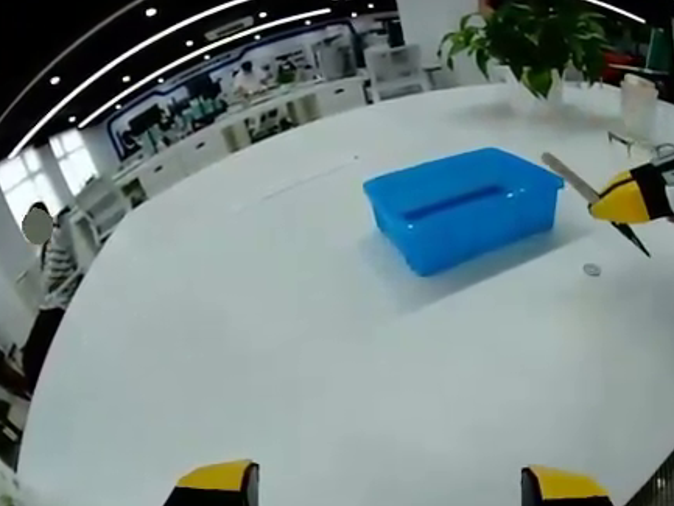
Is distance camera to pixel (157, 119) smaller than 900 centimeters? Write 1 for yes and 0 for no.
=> 1
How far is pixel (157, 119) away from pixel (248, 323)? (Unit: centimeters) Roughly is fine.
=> Somewhere around 569 centimeters.
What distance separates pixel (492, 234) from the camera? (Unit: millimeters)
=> It's about 258 millimeters away.
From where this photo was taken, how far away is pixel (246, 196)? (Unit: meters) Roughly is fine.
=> Close to 0.58 meters.
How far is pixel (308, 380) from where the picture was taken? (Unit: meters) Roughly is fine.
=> Maybe 0.22 meters.
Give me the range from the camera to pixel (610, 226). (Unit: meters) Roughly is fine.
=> It's 0.25 meters away.
